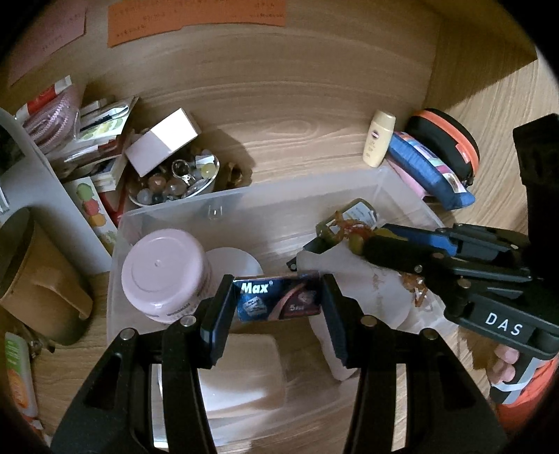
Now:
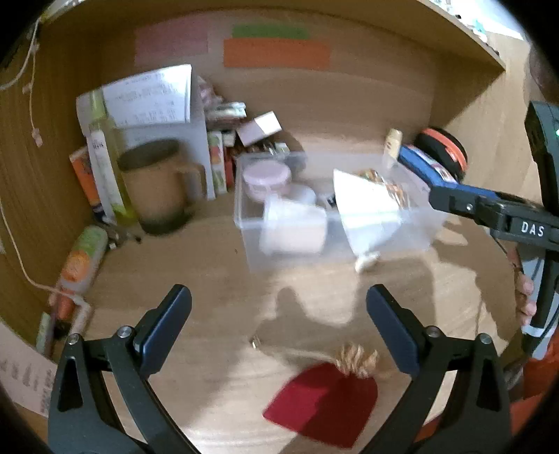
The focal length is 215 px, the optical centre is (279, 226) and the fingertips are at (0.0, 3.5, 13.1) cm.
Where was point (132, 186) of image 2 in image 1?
[7, 310]
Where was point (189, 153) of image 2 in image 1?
[58, 222]
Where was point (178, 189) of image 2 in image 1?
[54, 300]
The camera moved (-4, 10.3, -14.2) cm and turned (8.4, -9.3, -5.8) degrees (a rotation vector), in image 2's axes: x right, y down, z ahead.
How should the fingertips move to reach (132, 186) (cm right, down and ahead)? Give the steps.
Same point in image 1: (7, 310)
Lens distortion: too large to triangulate
Depth ≈ 21.2 cm
Right of the camera ≈ -17.7 cm
Down from the camera ≈ -4.8 cm
From the fingertips = (right, down, depth) - fingertips = (-17.7, -4.8, 21.2) - (0.0, 3.5, 13.1) = (-17.7, -8.3, 8.1) cm
Would the fingertips close on that exact spot? no
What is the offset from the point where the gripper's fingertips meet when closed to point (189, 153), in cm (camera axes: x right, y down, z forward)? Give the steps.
Same point in image 1: (58, 222)
Lens distortion: noticeable, but triangulation still works here
Without the rotation = (58, 222) rotated by (-8.4, 9.3, 5.8) degrees = (120, 234)
Shift in y = 234 - 153 = 81 px
Pixels from centre = 234 - 226 = 8 px
Depth = (focal length * move down - pixels from centre * move ahead) / shift = (215 * 10.3 - 8 * (-14.2)) / 81 = (2214.5 - (-113.6)) / 81 = 2328.1 / 81 = 28.7 cm
Right of the camera ≈ -13.4 cm
Down from the camera ≈ -10.7 cm
From the fingertips = (right, down, depth) - fingertips = (-13.4, -10.7, 28.7) - (0.0, 3.5, 13.1) = (-13.4, -14.2, 15.6) cm
Would the fingertips close on that exact spot? no
